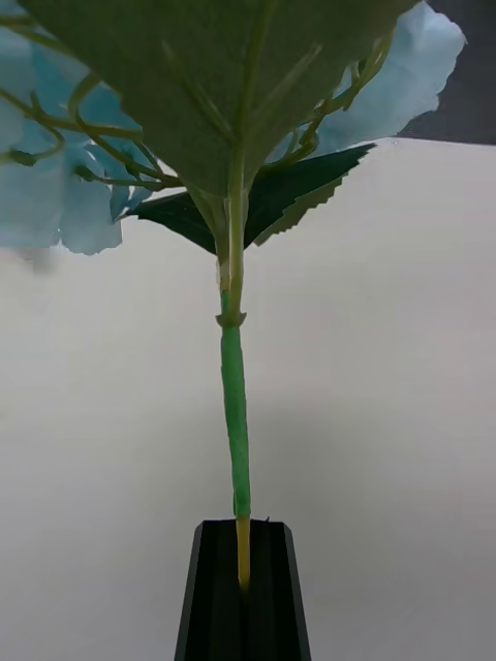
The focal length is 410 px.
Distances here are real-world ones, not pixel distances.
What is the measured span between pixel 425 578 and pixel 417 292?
0.240m

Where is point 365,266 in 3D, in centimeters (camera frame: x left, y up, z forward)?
(-11.4, 6.1, 38.6)

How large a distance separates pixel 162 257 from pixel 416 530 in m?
0.308

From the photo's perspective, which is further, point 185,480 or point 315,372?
point 315,372

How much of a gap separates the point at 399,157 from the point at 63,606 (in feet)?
1.646

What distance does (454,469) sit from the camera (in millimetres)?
333

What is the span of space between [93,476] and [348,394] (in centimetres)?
21.1

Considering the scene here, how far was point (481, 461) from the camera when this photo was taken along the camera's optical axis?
338 mm

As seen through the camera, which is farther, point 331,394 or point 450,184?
point 450,184

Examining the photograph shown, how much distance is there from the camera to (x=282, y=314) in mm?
359

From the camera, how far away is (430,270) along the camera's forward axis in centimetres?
39.4

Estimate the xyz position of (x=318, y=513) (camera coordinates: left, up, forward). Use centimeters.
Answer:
(-5.6, -14.0, 30.8)

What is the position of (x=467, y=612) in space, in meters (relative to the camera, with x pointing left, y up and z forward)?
(-0.165, -0.211, 0.299)

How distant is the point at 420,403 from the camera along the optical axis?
34.8 cm

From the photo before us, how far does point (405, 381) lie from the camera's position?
1.157 feet

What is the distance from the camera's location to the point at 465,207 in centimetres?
42.6

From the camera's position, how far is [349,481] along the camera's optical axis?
319mm

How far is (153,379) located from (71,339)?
0.075 m

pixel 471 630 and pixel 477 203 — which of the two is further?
pixel 477 203

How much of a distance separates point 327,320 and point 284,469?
0.133 m

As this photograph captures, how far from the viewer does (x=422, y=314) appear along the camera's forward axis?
377 mm
